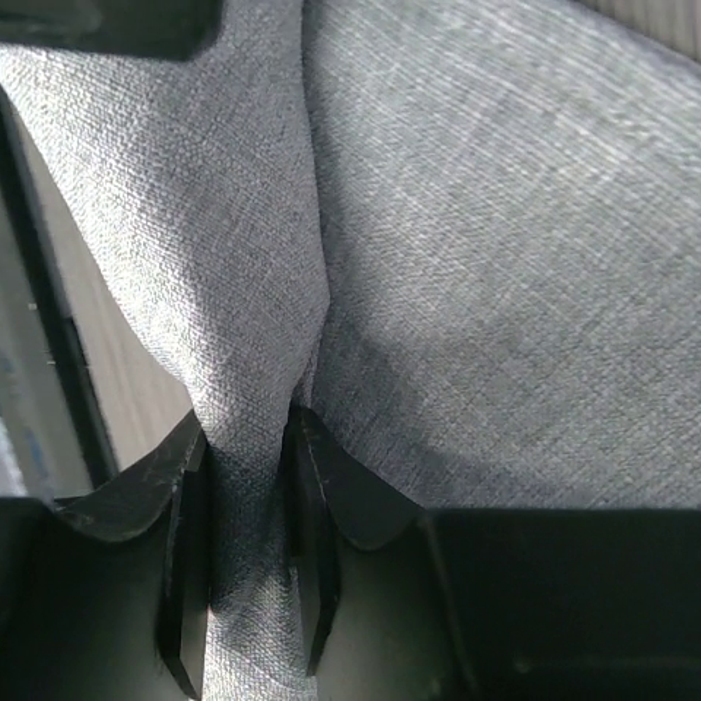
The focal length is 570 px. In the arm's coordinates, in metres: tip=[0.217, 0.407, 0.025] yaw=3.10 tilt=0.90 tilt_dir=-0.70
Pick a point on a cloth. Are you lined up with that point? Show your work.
Cloth: pixel (434, 222)
Where the gripper would land if lowered straight down: (286, 404)
Error right in the picture ≈ 0.039 m
Error up in the picture ≈ 0.055 m
Picture right, in the arm's axes = (cos(yaw), sin(yaw)) = (cos(3.10), sin(3.10)) = (-0.999, 0.042)
Picture up, in the arm's axes = (-sin(yaw), cos(yaw)) = (-0.042, -0.999)
Move = error right × picture right + error up × picture up = 0.039 × (-0.999, 0.042) + 0.055 × (-0.042, -0.999) = (-0.041, -0.053) m
New position = tip + move = (0.217, 0.407) + (-0.041, -0.053) = (0.176, 0.354) m
Distance to move = √((-0.041)² + (-0.053)²) = 0.067 m
Lined up (within 0.02 m)? 0.067 ≥ 0.02, so no
